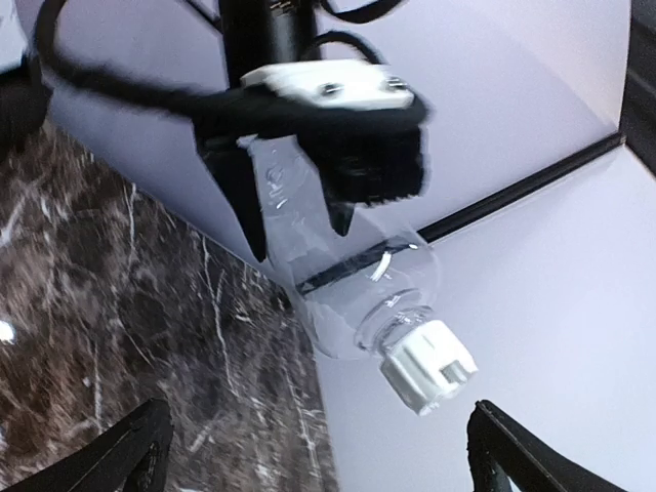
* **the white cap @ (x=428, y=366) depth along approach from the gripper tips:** 2.8 centimetres.
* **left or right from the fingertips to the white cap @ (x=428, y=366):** Right.
